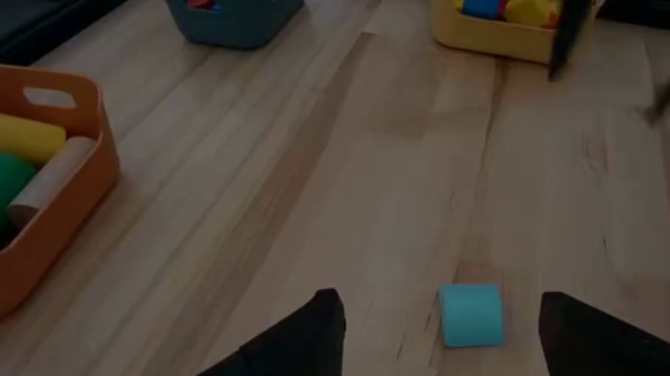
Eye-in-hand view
Operator: Is it true that the small light blue block seen at (470, 301) is anywhere but the right half of the image?
Robot: no
Operator: Would a camera move just long enough to touch the small yellow block seen at (529, 9) be too short to touch the small light blue block seen at (470, 301)?
Robot: no
Operator: Which way should the camera pan to bring the yellow bin seen at (464, 31) to the middle of the frame: right or left?
Robot: right
Operator: If someone accidentally deleted half the image and the part of the yellow bin seen at (464, 31) survived, which half went, right or left?
Robot: left
